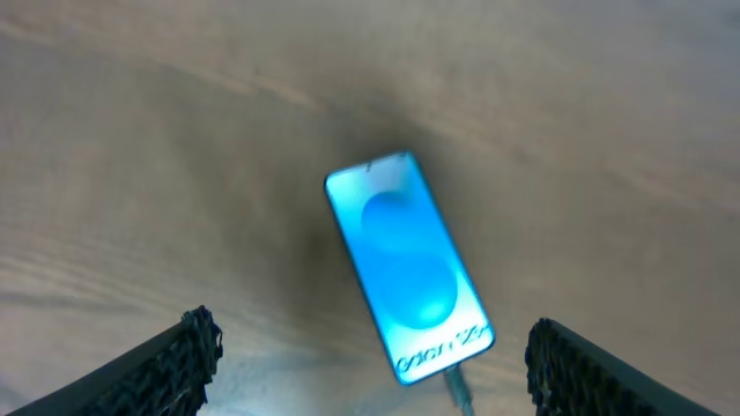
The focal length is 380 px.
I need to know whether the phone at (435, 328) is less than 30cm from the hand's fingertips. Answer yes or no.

Yes.

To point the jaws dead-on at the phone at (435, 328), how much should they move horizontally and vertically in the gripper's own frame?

Right: 4.3cm / down: 11.3cm.

